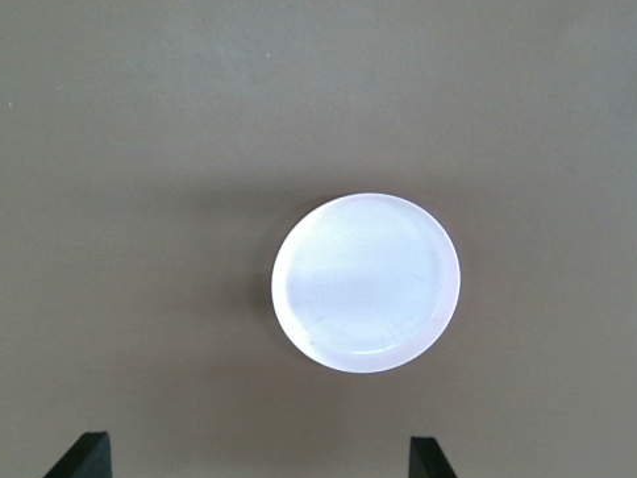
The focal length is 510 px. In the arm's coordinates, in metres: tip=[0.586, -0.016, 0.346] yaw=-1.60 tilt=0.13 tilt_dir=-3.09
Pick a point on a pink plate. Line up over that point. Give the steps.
Pink plate: at (365, 282)
Where the gripper would land: (279, 237)
Offset right in the picture ≈ 0.085 m
Offset up in the picture ≈ -0.048 m
Picture right, in the arm's axes = (cos(yaw), sin(yaw)) = (cos(-1.60), sin(-1.60)) = (-0.029, -1.000)
Picture up, in the arm's axes = (-sin(yaw), cos(yaw)) = (1.000, -0.029)
Move = offset right * picture right + offset up * picture up = 0.085 * (-0.029, -1.000) + (-0.048) * (1.000, -0.029) = (-0.050, -0.084) m
New position = tip + move = (0.586, -0.016) + (-0.050, -0.084) = (0.536, -0.100) m
Length of the move = sqrt((-0.050)^2 + (-0.084)^2) = 0.098 m
Lined up before the move (within 0.02 m)? 0.098 >= 0.02, so no
